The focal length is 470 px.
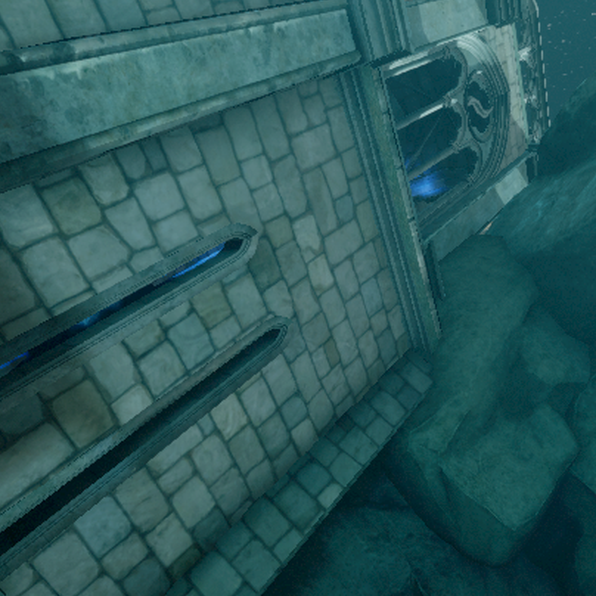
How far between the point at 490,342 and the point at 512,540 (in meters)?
2.38

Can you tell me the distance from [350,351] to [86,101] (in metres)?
3.61

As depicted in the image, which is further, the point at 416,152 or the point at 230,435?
the point at 416,152

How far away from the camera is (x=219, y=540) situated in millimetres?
4239

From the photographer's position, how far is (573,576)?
554 centimetres

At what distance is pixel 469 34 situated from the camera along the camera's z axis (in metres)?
8.72

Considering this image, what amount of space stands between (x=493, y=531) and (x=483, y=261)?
4.27 metres

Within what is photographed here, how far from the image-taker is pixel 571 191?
7038mm

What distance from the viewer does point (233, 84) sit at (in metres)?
3.61

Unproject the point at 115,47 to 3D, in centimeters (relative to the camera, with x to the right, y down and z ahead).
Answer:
(-108, -148, 299)

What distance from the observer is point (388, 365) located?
5971mm

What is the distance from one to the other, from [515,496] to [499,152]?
728cm

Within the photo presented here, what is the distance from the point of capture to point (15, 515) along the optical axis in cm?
312

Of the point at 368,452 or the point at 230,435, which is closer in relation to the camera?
the point at 230,435

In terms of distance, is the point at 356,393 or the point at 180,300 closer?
the point at 180,300

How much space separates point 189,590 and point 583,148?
8142 mm

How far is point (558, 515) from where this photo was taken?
585 centimetres

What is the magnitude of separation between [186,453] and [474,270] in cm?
538

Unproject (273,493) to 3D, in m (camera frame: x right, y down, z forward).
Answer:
(-0.24, 1.98, 4.63)

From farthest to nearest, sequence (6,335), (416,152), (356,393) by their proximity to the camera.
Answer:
(416,152) → (356,393) → (6,335)

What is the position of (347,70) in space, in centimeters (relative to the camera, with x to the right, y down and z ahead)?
(49, -218, 473)

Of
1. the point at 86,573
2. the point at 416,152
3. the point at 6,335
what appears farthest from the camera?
the point at 416,152

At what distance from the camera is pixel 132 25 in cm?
365
